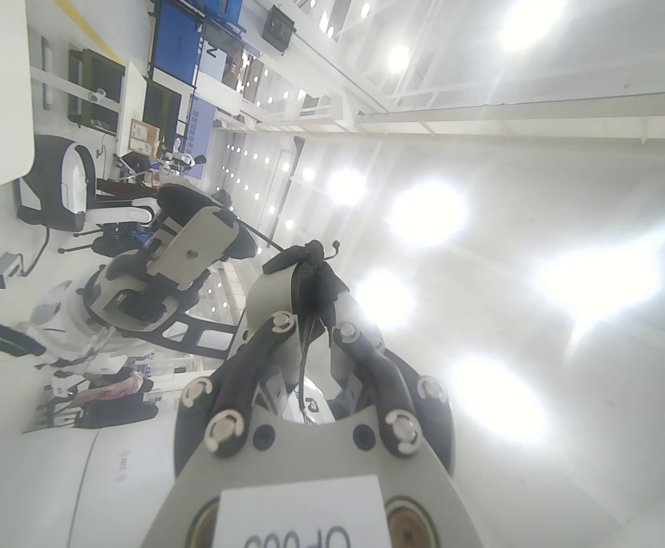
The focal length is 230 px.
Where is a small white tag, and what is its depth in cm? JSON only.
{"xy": [343, 512], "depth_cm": 5.1}
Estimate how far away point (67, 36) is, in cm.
204.1
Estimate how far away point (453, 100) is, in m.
4.365
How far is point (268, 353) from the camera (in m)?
0.082
